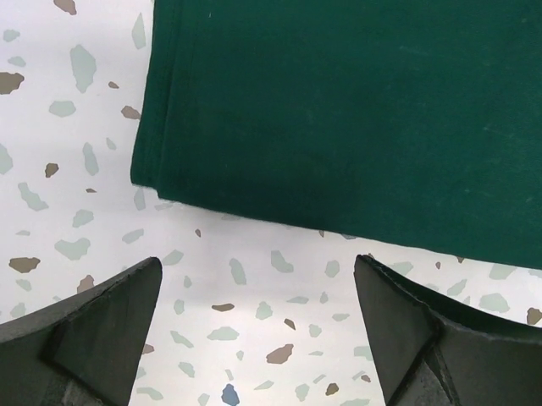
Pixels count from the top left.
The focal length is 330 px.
remaining stroke from the gripper tips to the green cloth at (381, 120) (centimetres)	7
the green cloth horizontal side vs hand	right
